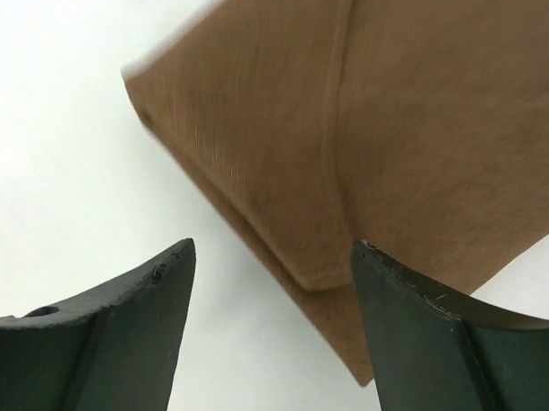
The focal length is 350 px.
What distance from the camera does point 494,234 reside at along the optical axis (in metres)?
0.204

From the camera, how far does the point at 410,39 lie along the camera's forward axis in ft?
0.695

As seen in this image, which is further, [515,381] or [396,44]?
[396,44]

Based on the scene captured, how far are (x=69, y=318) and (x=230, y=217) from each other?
136mm

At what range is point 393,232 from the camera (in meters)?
0.208

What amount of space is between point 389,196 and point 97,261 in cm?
18.4

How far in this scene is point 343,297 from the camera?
194mm

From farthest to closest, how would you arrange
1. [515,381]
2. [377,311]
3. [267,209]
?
1. [267,209]
2. [377,311]
3. [515,381]

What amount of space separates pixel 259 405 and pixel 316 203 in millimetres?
131

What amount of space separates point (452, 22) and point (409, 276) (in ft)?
0.606

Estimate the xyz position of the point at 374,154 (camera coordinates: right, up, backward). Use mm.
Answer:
(60, 30, -209)

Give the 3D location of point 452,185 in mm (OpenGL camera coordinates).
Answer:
(106, 12, -208)

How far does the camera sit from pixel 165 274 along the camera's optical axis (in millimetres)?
109

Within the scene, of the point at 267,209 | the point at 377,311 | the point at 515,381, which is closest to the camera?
the point at 515,381

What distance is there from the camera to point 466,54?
0.693 feet

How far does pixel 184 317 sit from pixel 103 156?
0.440 ft

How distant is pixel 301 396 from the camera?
8.51 inches

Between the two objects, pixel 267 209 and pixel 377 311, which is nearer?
pixel 377 311

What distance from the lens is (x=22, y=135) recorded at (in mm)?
220

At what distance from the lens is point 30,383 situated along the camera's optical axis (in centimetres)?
5.6

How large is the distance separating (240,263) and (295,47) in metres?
0.136

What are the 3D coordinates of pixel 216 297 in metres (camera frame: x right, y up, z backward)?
(-0.036, -0.057, -0.217)

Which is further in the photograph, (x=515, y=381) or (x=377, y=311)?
(x=377, y=311)
